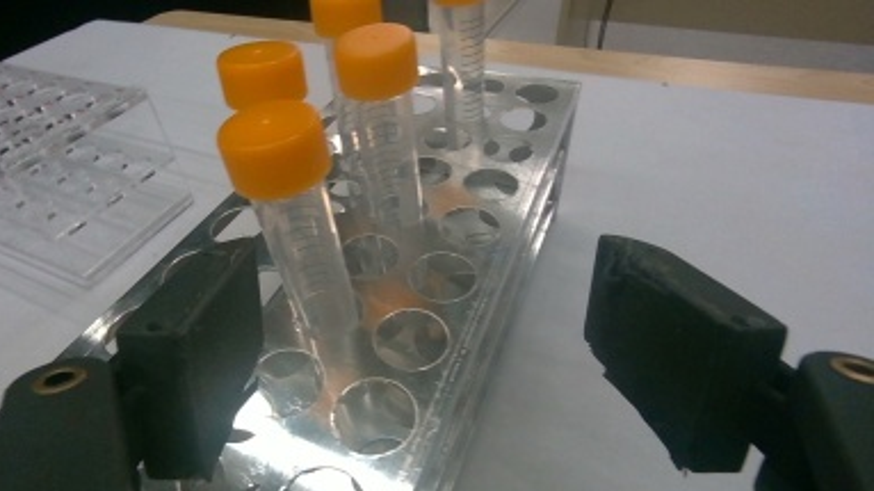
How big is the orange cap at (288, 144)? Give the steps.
Real size ≈ 1.9 cm
Opposite edges: (229, 168), (322, 131)
Size in the image = √((322 - 229)² + (168 - 131)²) = 100 px
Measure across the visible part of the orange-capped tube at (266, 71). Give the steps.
Real size ≈ 2.0 cm
Opposite edges: (219, 79), (302, 66)
Size in the image = √((302 - 219)² + (79 - 66)²) = 84 px
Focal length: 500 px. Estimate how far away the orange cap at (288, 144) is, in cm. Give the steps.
Distance = focal length × real size / size in the image = 500 × 1.9 / 100 = 9.5 cm
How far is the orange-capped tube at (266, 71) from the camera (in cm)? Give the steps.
Distance = focal length × real size / size in the image = 500 × 2.0 / 84 = 11.9 cm
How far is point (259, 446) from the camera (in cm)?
11.0
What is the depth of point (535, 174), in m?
0.171
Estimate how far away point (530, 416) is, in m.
0.187
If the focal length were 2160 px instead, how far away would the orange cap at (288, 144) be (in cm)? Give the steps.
Distance = focal length × real size / size in the image = 2160 × 1.9 / 100 = 41.0 cm
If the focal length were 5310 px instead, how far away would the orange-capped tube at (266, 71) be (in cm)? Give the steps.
Distance = focal length × real size / size in the image = 5310 × 2.0 / 84 = 126.4 cm
